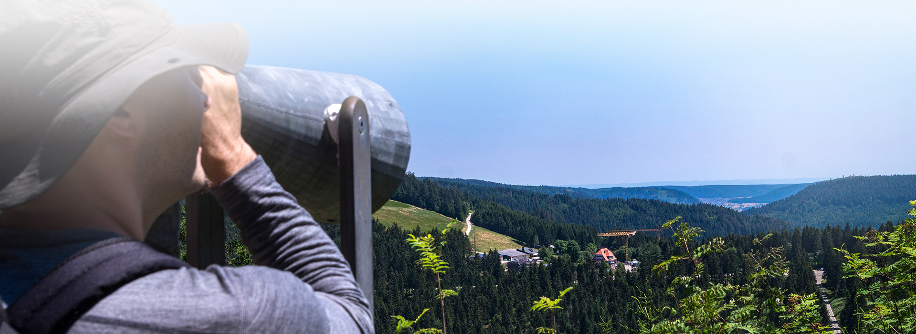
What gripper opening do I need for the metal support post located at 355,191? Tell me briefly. Best guess: 51 mm.
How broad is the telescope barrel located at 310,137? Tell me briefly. Around 229 mm, I'd say.
